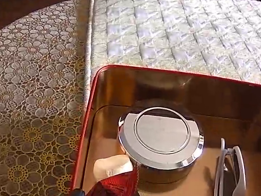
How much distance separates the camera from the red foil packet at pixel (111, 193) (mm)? The camera is 144 mm from the red foil packet at pixel (111, 193).
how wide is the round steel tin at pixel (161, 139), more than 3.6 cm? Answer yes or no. yes
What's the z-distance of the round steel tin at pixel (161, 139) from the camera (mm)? The camera is 226 mm from the round steel tin at pixel (161, 139).
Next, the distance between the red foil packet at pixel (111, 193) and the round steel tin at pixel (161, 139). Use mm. About 96 mm.
